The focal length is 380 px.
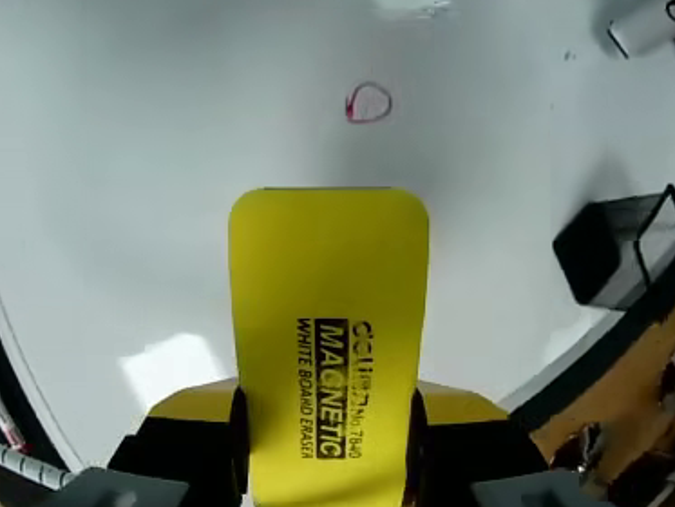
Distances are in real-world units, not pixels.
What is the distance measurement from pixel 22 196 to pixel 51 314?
9.5 cm

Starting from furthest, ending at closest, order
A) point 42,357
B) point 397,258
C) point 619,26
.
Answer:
1. point 619,26
2. point 42,357
3. point 397,258

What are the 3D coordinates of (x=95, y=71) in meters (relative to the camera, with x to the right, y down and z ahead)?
(-0.190, -0.138, 0.229)

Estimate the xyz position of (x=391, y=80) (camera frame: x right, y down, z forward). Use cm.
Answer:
(4.2, -13.0, 26.6)

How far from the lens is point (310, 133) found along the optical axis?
0.257 m

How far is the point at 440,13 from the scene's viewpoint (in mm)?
272

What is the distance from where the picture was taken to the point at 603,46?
305 mm

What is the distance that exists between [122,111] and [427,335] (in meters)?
0.282

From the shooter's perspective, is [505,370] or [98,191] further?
[505,370]

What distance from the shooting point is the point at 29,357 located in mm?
224

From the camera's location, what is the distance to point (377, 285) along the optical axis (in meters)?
0.089

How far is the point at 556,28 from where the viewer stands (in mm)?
293

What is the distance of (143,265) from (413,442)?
21.8cm

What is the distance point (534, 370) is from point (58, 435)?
1.337 feet

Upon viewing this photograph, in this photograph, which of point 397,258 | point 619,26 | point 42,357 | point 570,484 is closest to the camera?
point 570,484

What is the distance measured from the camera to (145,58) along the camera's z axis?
23.6cm

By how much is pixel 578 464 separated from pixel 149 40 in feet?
6.031

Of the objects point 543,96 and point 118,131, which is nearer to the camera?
point 118,131

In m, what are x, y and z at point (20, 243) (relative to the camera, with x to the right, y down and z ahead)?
(-0.246, -0.001, 0.222)

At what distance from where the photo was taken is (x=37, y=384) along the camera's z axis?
8.84 inches

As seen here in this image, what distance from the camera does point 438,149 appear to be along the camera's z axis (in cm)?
27.3

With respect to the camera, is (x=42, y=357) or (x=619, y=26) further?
(x=619, y=26)
